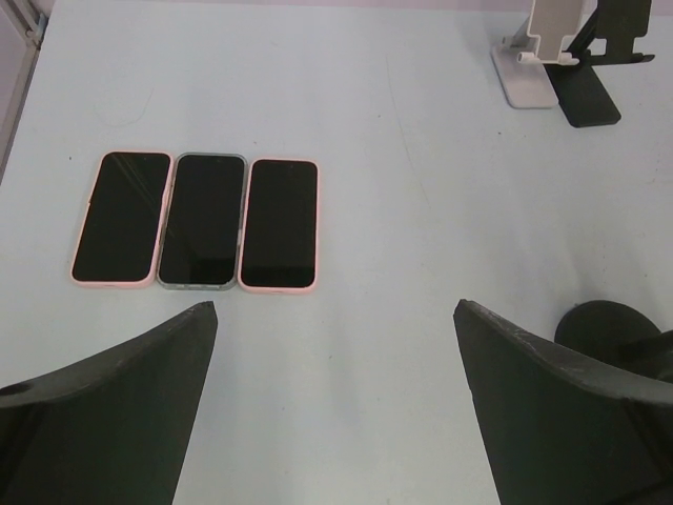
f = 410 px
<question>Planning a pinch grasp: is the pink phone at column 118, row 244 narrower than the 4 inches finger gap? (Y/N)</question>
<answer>Y</answer>
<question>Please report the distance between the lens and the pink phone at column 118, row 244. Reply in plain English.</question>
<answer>The depth is 15.1 inches.</answer>
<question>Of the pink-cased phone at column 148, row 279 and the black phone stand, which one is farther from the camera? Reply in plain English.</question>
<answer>That would be the black phone stand.</answer>
